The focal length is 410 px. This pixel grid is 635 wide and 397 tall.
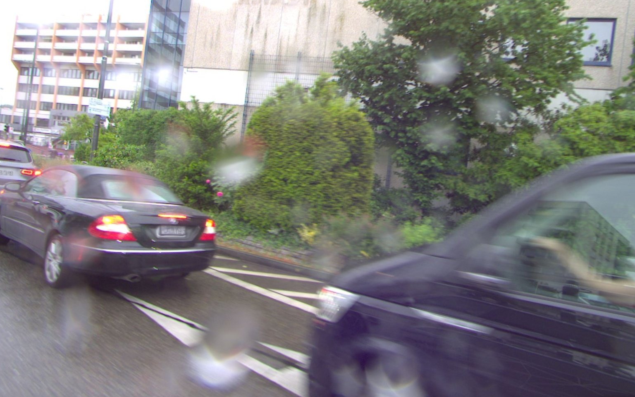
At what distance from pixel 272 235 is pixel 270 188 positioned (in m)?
0.96

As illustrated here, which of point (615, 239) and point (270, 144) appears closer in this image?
point (615, 239)

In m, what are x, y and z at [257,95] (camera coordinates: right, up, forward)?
(-2.88, 4.77, 19.81)

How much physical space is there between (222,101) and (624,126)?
54.1ft

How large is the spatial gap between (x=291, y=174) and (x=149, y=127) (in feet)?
47.5

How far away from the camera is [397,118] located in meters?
14.3

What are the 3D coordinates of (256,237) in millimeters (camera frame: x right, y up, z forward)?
(-1318, -809, 8941)

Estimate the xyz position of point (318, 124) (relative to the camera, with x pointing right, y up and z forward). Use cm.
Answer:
(1, 144, 819)

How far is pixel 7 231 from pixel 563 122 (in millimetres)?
15137

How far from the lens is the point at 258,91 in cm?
1977

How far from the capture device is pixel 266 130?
8.90m

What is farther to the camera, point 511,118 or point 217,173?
point 511,118

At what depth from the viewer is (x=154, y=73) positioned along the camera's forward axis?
3511 cm

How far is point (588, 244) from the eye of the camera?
64.5 inches

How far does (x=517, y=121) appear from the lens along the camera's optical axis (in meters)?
14.2

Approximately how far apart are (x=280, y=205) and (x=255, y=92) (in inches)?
488

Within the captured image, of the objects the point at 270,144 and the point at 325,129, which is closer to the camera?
the point at 325,129

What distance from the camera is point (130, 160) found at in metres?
14.0

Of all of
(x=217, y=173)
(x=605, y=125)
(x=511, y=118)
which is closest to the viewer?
(x=217, y=173)

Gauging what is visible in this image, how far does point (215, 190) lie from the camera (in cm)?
969

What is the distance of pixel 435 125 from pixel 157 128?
12875 millimetres

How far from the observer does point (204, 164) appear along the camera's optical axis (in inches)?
415

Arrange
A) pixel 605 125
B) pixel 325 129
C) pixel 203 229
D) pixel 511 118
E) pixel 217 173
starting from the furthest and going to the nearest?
pixel 511 118
pixel 605 125
pixel 217 173
pixel 325 129
pixel 203 229
